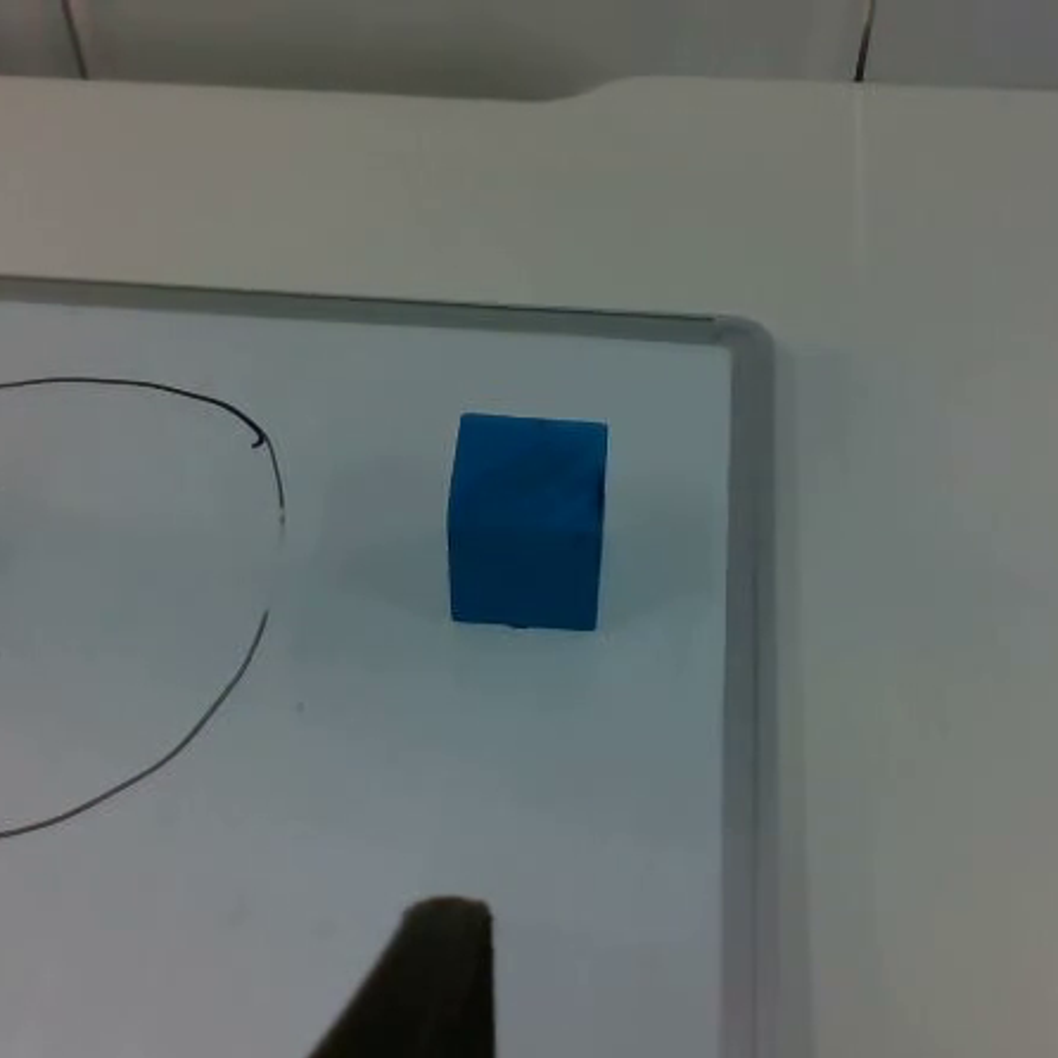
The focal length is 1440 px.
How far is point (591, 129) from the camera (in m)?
0.686
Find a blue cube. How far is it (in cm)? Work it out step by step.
Position in the image: (532, 475)
Endpoints: (518, 624), (533, 418)
Size in the image = √((533 − 518)² + (624 − 418)²) = 207 px
True size ≈ 6.8 cm
Depth = focal length × true size / size in the image = 1440 × 6.8 / 207 = 47.3 cm
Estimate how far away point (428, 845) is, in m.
0.423
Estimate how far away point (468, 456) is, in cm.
46.0
